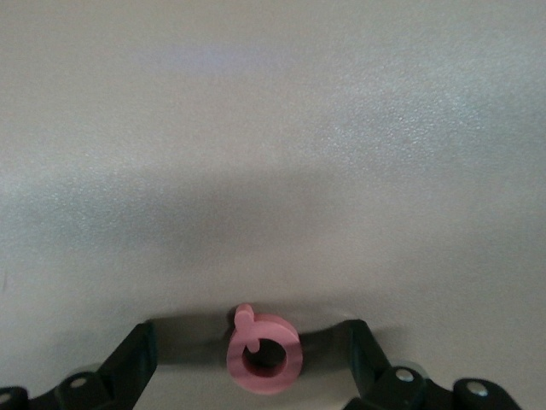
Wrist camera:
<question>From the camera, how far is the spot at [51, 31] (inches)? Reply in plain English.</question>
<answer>Along the camera's viewing axis, the spot at [51, 31] is 5.3 inches out.</answer>
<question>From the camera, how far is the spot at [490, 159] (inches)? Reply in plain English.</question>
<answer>Along the camera's viewing axis, the spot at [490, 159] is 5.4 inches out.</answer>
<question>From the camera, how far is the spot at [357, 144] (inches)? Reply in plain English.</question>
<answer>Along the camera's viewing axis, the spot at [357, 144] is 5.4 inches out.</answer>
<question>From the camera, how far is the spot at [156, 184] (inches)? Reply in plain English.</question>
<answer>Along the camera's viewing axis, the spot at [156, 184] is 5.5 inches out.</answer>
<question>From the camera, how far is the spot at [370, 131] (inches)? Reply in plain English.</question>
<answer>Along the camera's viewing axis, the spot at [370, 131] is 5.4 inches out.</answer>
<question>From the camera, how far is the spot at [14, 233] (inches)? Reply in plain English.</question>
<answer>Along the camera's viewing axis, the spot at [14, 233] is 5.7 inches out.</answer>
